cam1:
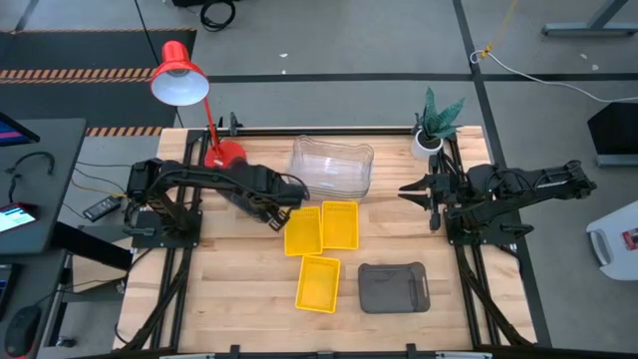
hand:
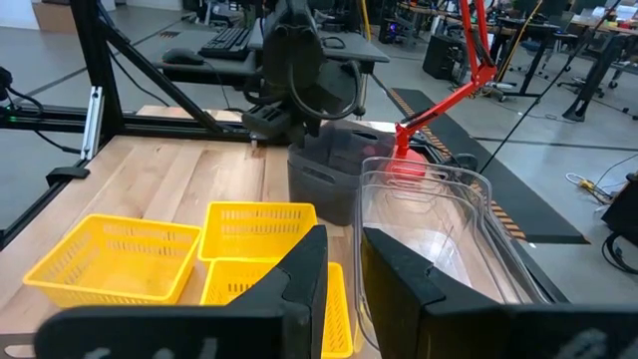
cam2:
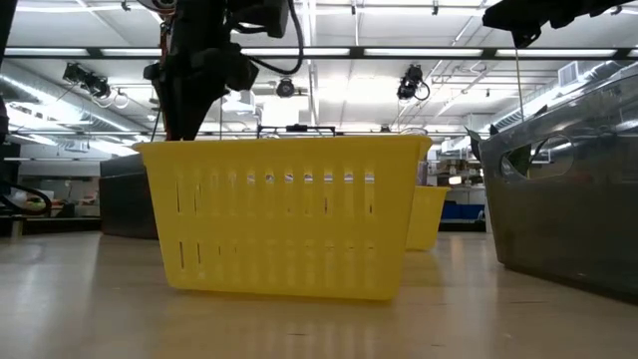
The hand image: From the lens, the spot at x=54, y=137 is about 27 inches away.
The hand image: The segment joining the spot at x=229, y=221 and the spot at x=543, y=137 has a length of 144 inches.
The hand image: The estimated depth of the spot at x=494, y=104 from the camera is 158 inches.
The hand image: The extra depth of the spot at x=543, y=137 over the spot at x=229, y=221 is 107 inches.
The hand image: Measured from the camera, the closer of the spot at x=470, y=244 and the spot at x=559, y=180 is the spot at x=470, y=244.
